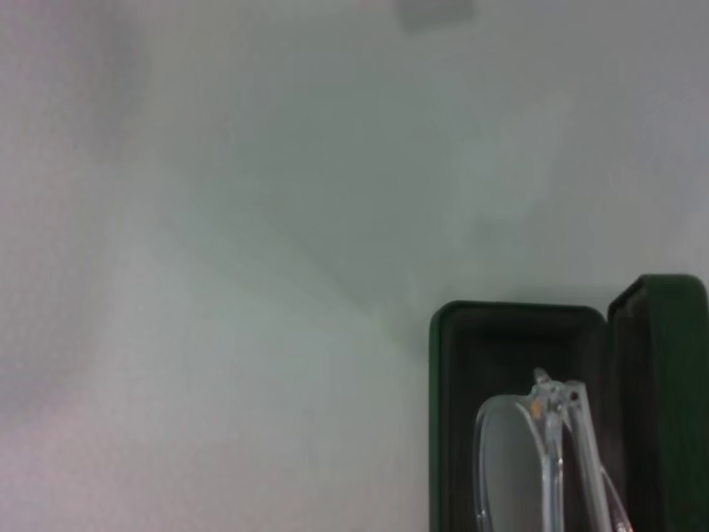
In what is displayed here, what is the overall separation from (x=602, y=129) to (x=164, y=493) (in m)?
0.220

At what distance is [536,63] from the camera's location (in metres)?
0.282

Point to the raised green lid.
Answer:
(661, 387)

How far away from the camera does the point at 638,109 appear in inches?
11.13

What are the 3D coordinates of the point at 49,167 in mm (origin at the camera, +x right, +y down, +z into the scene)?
(-117, -38, 253)

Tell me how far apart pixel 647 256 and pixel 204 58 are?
193 mm

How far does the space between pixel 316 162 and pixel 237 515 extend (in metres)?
0.133

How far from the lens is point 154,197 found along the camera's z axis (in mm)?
255

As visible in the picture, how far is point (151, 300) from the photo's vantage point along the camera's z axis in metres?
0.248

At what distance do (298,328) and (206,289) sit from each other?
0.122 ft

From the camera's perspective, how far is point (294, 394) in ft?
0.806

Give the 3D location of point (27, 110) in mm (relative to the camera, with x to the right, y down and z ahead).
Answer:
(-127, -60, 257)

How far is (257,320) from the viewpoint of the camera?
24.9 centimetres

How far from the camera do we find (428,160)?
0.880 feet

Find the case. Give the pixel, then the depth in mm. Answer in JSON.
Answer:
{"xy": [453, 365], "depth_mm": 243}

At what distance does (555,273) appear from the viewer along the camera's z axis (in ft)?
0.867
